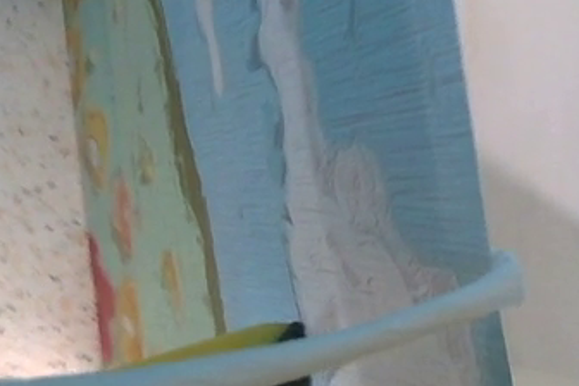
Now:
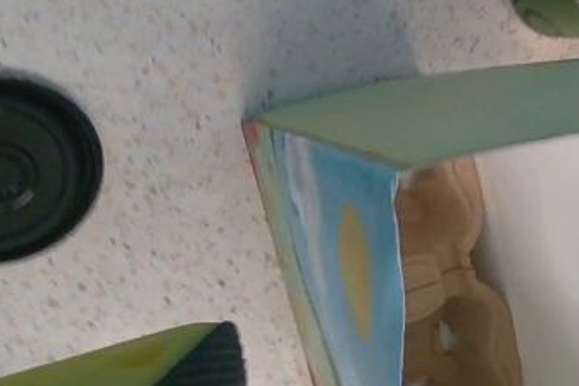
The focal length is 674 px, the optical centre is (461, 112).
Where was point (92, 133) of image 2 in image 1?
out of view
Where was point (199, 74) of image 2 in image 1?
out of view
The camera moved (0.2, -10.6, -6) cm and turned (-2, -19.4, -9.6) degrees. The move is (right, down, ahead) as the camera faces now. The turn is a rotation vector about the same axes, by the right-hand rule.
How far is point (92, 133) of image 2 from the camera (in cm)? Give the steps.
Same point in image 1: out of view, so can't triangulate
Depth by eye ≈ 33.0 cm
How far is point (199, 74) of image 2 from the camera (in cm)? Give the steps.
Same point in image 1: out of view, so can't triangulate
Depth by eye ≈ 35.5 cm
